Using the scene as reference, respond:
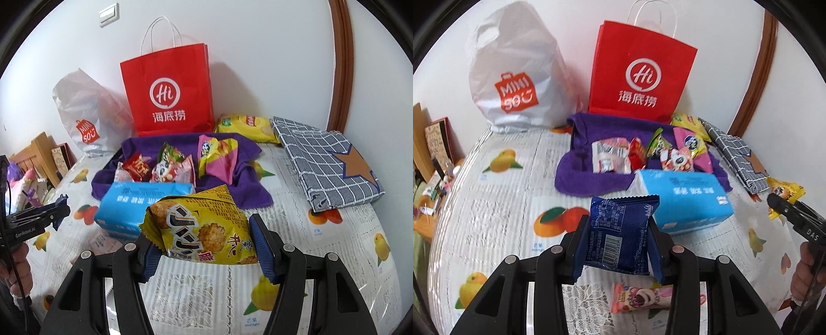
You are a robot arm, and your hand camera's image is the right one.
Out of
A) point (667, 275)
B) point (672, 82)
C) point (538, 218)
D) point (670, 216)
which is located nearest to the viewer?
point (667, 275)

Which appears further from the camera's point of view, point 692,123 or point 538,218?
point 692,123

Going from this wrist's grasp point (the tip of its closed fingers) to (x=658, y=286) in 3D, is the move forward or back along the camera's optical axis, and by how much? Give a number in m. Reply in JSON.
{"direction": "forward", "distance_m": 0.030}

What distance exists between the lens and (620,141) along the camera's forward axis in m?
0.29

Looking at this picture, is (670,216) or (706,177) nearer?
(670,216)

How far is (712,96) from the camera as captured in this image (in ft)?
1.61

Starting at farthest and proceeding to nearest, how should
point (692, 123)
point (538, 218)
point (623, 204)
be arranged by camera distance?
1. point (692, 123)
2. point (538, 218)
3. point (623, 204)

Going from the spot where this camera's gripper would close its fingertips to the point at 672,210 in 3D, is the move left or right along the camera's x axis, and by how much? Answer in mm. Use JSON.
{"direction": "right", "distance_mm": 66}

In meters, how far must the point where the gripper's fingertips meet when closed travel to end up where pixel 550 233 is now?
0.11

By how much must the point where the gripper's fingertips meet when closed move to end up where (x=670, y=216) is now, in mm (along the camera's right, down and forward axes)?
(62, 8, 41)

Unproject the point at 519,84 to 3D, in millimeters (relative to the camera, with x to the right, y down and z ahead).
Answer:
(-196, -190, 232)

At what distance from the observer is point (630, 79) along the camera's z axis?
1.020ft

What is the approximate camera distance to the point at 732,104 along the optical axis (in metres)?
0.52

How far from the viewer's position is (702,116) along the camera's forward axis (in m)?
0.55

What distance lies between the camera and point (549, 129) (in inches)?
13.44

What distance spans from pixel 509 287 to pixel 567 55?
489 mm

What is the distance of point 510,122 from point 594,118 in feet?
0.67

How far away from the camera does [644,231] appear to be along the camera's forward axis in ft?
0.33

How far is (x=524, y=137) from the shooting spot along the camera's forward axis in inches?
12.15

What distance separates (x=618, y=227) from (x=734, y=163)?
449 mm

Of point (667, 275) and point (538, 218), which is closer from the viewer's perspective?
point (667, 275)

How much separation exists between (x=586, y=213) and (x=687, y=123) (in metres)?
0.42

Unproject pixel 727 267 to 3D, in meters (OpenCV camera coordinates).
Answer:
(0.054, 0.043, 0.054)

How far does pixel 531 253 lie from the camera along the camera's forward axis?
6.24 inches

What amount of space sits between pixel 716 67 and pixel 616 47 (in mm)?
427

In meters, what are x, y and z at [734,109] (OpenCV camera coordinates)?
(0.547, -0.322, 0.540)

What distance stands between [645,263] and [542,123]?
34.9 centimetres
